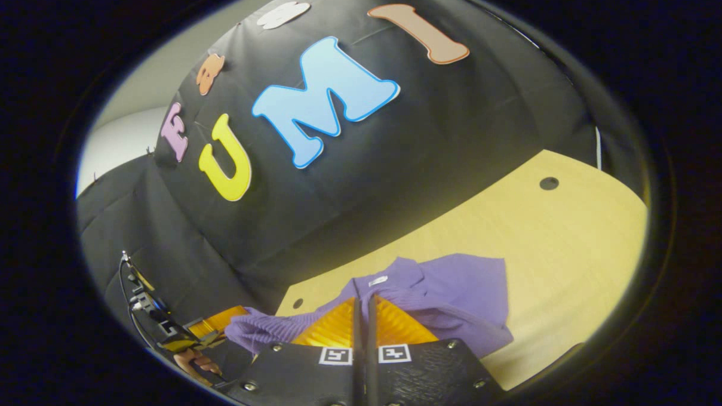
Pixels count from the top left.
Estimate the distance from the camera to the surface at (358,94). Answer in a sentence.
=> The surface at (358,94) is at a depth of 37.5 cm.
how far apart the surface at (330,206) and the surface at (431,231)
Answer in a sentence.
=> As the crow flies, the surface at (330,206) to the surface at (431,231) is 28.2 cm.
How far does the camera sit from the surface at (330,206)? Answer in a sentence.
=> The camera sees the surface at (330,206) at a depth of 52.1 cm.
quick check: the surface at (297,242) or the surface at (431,231) closer to cam? Answer in a sentence.
=> Depth-wise, of the surface at (297,242) and the surface at (431,231), the nearer is the surface at (431,231).
